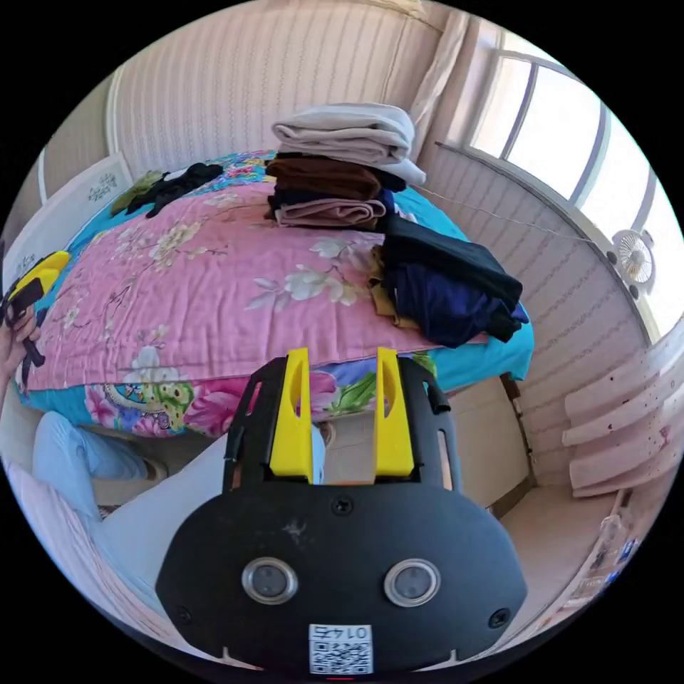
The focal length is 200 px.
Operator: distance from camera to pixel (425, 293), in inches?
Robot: 11.5
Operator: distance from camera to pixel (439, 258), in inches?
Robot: 11.7
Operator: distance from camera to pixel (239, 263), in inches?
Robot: 14.3
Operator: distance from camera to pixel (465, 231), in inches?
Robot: 44.8
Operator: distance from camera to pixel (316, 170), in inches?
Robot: 13.3
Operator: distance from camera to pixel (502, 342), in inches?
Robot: 14.0
